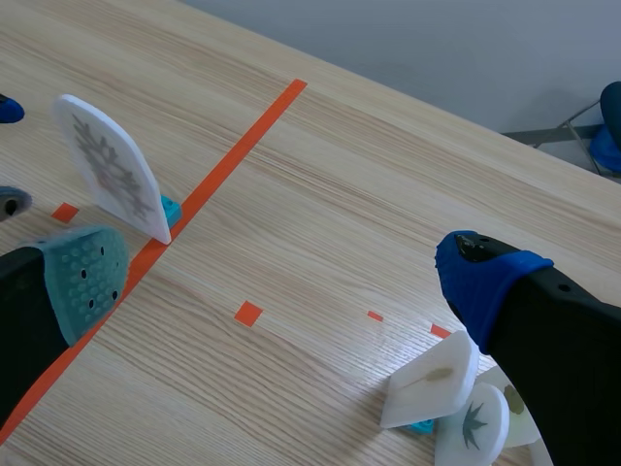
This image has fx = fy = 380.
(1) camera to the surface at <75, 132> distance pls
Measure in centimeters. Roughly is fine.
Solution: Looks like 30 cm.
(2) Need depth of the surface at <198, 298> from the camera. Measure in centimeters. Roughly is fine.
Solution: It's about 35 cm away.
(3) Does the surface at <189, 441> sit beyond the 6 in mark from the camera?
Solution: Yes.
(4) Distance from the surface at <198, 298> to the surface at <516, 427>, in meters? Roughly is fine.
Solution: They're about 0.28 m apart.
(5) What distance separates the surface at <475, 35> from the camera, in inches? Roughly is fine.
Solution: It's about 44 in away.
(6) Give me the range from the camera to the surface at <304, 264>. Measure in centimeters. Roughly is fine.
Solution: It's roughly 39 cm from the lens.
